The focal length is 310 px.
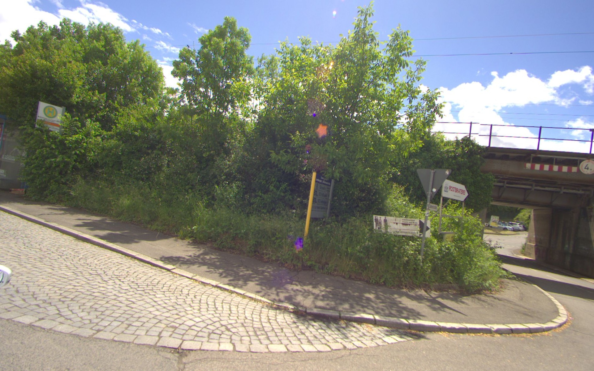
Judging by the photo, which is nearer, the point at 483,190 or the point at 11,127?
the point at 11,127

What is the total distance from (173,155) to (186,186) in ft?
8.51

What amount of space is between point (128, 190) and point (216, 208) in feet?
12.7

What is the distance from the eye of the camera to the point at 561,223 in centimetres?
2326

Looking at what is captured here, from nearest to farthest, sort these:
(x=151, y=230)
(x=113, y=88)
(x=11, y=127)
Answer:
(x=151, y=230) → (x=11, y=127) → (x=113, y=88)

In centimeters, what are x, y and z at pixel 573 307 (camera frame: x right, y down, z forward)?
(763, 305, 848)

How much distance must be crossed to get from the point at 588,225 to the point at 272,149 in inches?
886

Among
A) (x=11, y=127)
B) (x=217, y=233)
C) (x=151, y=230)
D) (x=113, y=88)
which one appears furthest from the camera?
(x=113, y=88)

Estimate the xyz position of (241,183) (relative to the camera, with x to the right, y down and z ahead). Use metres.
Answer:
(-1.76, -0.32, 9.48)

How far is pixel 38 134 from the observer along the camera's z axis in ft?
34.9

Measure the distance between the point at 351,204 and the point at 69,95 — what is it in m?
11.4

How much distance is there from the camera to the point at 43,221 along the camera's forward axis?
759 cm

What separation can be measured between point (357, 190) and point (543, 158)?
40.2 ft

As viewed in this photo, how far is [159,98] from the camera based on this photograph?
12.4 meters

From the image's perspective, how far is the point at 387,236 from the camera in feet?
24.0

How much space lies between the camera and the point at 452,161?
46.4 feet

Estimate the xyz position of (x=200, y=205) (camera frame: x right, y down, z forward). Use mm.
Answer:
(-2866, 324, 8956)

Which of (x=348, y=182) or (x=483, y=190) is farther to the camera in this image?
(x=483, y=190)

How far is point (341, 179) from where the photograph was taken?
9376 mm

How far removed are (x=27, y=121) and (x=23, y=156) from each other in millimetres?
2205

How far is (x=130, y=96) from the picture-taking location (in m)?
14.0

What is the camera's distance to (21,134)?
11.5m

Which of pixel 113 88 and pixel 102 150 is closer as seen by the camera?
pixel 102 150
